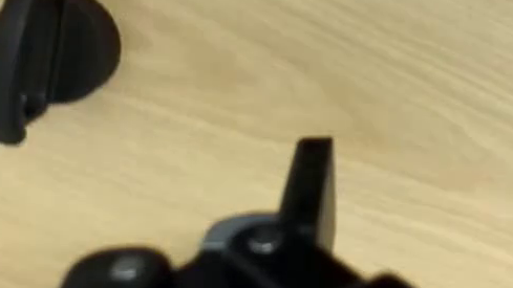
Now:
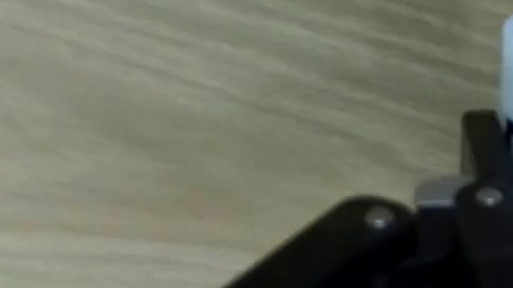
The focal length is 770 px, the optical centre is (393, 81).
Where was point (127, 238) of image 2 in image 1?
hidden
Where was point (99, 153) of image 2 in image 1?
[327, 110]
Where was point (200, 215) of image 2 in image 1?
[366, 147]
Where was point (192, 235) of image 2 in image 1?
[359, 156]
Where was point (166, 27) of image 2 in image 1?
[373, 58]
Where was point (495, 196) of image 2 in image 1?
on the gripper
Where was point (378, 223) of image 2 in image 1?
on the gripper
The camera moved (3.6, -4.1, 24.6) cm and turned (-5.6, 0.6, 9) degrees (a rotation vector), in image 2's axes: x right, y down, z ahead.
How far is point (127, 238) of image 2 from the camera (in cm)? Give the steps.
In image 1: hidden, so can't triangulate
Estimated depth ≈ 22.0 cm
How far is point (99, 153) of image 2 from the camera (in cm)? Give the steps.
In image 1: (327, 110)
Lens distortion: small
Without the rotation = (327, 110) rotated by (5.6, -0.6, -9) degrees = (318, 46)
Shift in x = 318 - 99 = 219 px
Pixels from centre = 318 - 393 = -75 px
Depth = (focal length * move right - pixels from centre * move ahead) / shift = (770 * 3.6 - (-75) * 24.6) / 219 = (2772 - (-1845)) / 219 = 4617 / 219 = 21.1 cm
